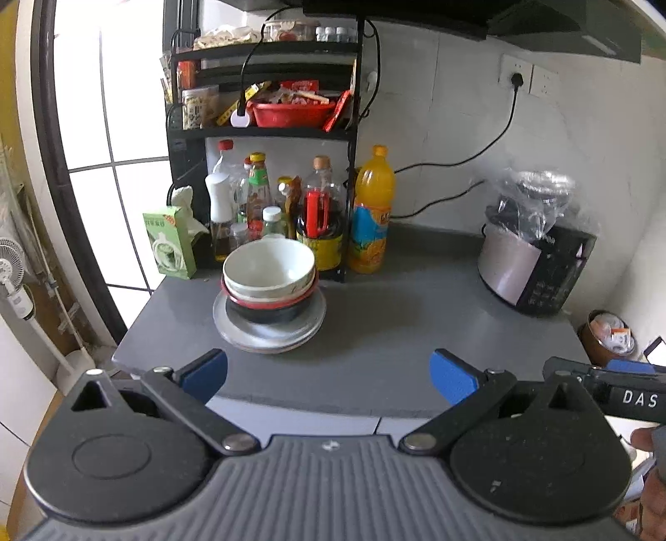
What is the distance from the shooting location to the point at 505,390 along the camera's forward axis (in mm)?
77

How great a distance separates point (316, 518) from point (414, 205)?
0.821 meters

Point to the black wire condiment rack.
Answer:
(267,133)

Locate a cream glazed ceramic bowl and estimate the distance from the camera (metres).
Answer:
[269,266], 0.560 metres

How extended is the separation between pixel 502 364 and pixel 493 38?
2.423 feet

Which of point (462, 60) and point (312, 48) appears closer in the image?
point (312, 48)

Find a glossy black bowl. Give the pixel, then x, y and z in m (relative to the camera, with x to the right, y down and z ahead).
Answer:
(271, 314), at (-0.093, 0.059, 0.484)

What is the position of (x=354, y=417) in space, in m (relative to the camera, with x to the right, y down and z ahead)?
(0.041, 0.231, 0.474)

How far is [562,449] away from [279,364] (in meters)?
0.486

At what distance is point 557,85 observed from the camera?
0.517m

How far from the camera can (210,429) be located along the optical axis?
6.2cm

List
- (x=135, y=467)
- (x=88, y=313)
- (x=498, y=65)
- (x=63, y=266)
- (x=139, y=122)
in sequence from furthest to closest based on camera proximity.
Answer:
(x=88, y=313) → (x=63, y=266) → (x=139, y=122) → (x=498, y=65) → (x=135, y=467)

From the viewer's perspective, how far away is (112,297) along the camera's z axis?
115.5 cm

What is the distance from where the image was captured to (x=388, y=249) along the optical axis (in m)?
0.812

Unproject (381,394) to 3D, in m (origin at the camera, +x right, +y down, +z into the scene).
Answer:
(0.083, 0.186, 0.464)

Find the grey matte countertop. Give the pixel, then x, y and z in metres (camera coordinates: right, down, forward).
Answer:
[416,333], at (0.169, 0.109, 0.576)

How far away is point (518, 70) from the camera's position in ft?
1.713

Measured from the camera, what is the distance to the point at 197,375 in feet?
0.348

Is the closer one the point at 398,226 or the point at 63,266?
the point at 398,226

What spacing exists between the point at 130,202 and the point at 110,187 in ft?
0.334

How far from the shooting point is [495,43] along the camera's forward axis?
49.9 cm
